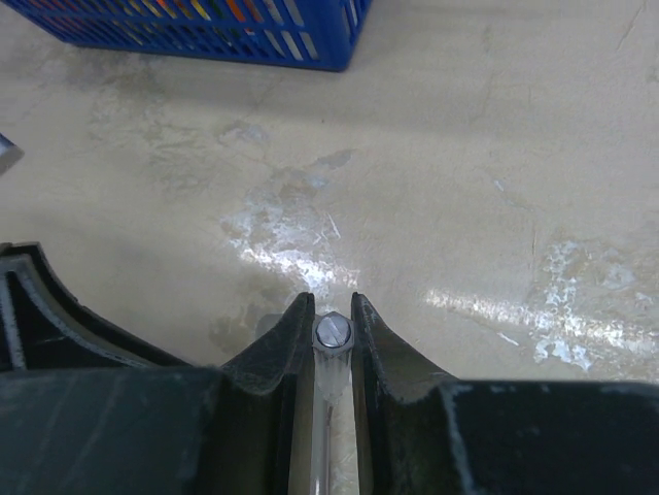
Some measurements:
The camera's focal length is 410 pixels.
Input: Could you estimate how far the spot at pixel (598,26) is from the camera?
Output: 0.273 meters
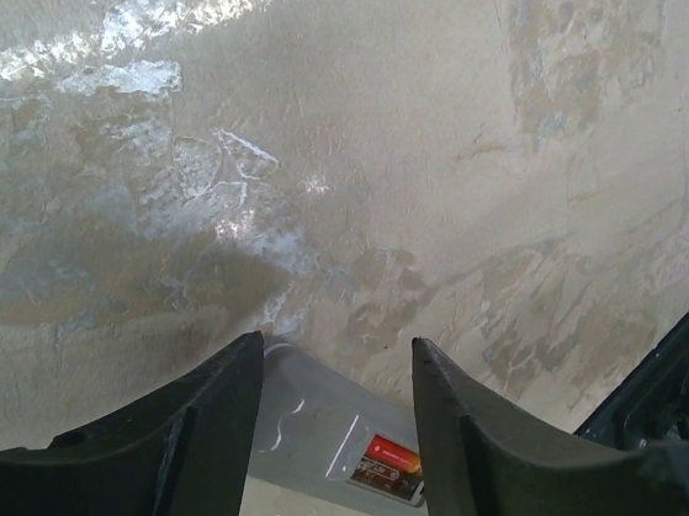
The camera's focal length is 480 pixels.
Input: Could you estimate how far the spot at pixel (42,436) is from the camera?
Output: 0.152 meters
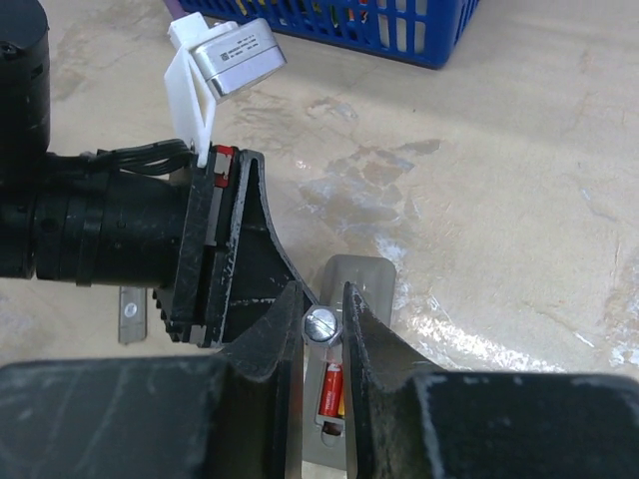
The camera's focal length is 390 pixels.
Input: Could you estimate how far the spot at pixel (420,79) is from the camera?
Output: 0.328 meters
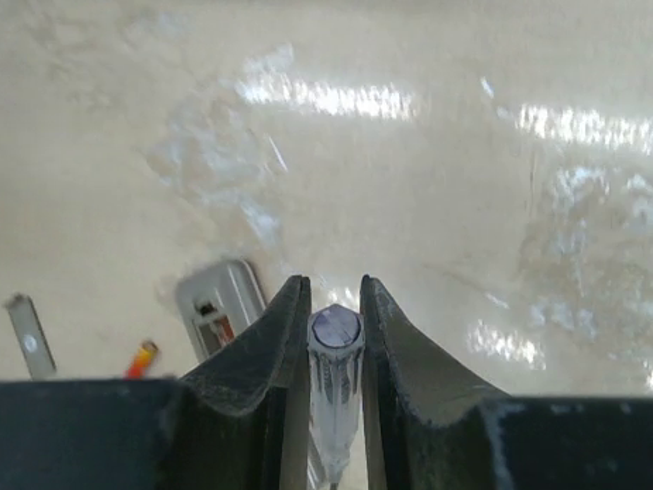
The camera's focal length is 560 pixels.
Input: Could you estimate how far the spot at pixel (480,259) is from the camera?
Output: 0.260 meters
